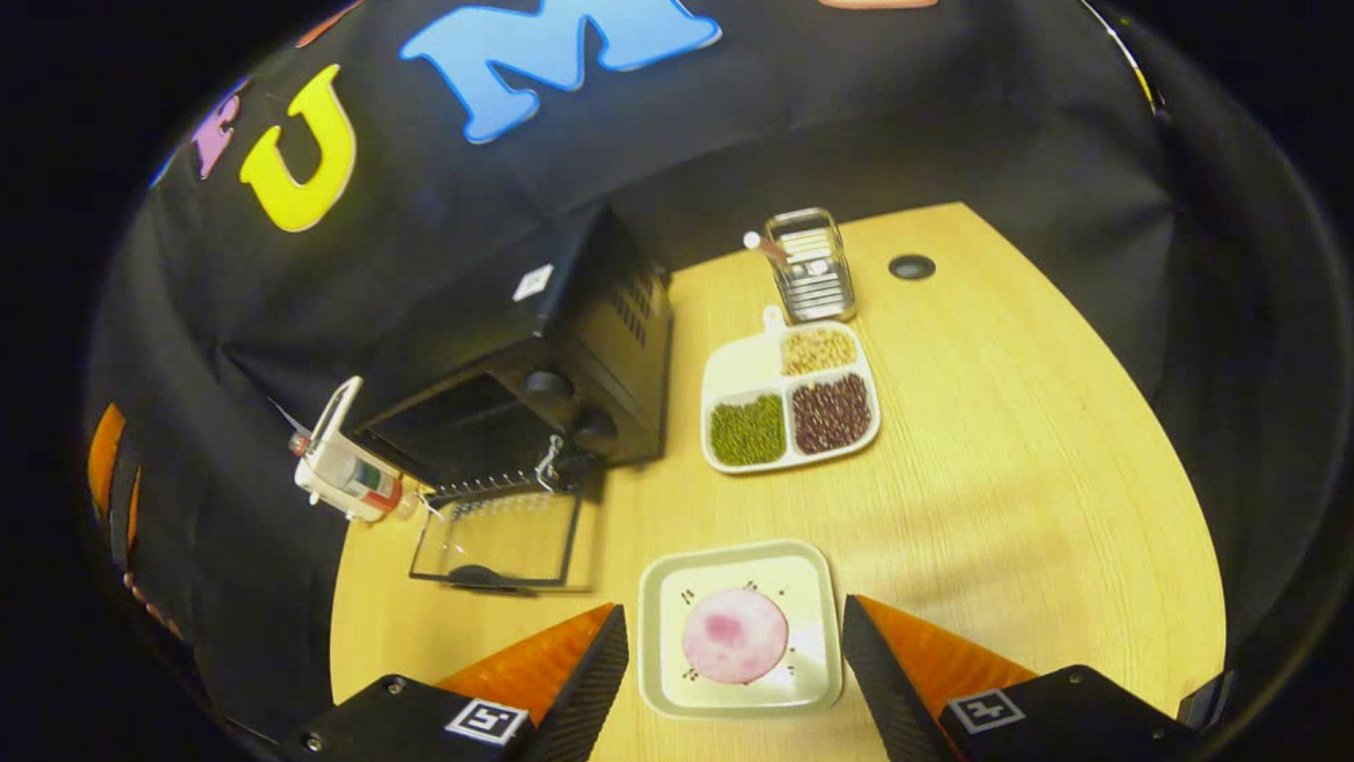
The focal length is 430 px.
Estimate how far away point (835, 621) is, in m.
0.26
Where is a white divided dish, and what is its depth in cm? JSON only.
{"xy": [741, 372], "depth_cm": 40.8}
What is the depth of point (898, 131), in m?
0.38
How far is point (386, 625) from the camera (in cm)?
42.9
